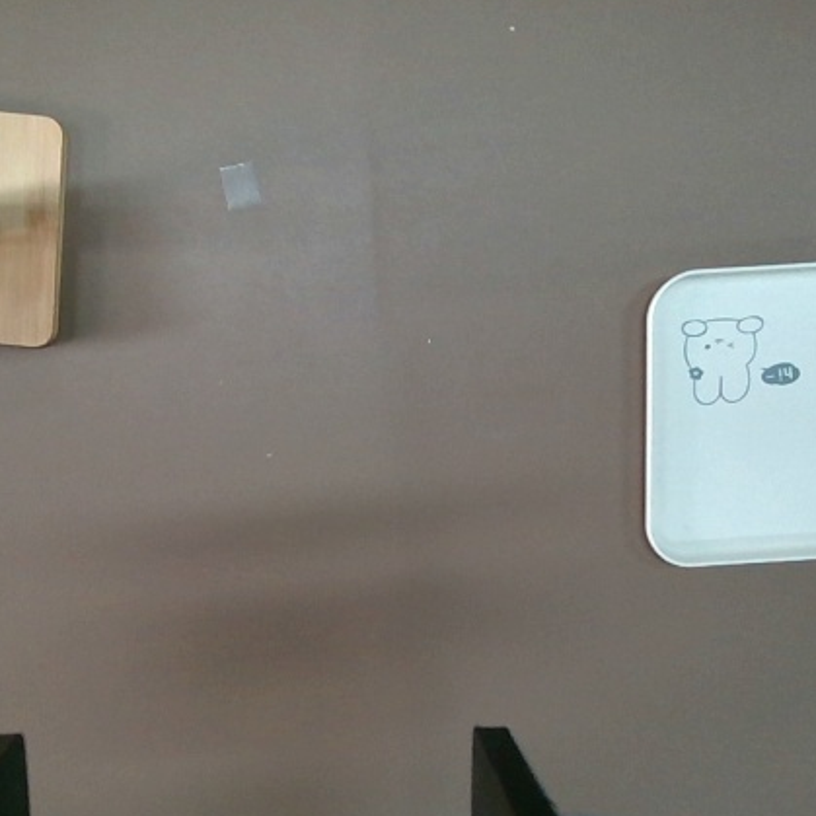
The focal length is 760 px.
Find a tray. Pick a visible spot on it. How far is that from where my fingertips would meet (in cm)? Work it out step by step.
Where the fingertips would meet: at (254, 747), depth ≈ 16.4 cm
Tray: at (783, 367), depth ≈ 54.8 cm
Forward = object depth − fingertip depth = 54.8 − 16.4 = 38.4 cm
Right of the fingertips ≈ 36.3 cm
Down from the fingertips ≈ -13.2 cm
Straight-line distance = √(forward² + right² + down²) = √(38.4² + 36.3² + (-13.2)²) = 54.5 cm
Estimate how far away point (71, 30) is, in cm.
51.9
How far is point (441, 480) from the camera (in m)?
0.565
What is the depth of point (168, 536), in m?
0.573
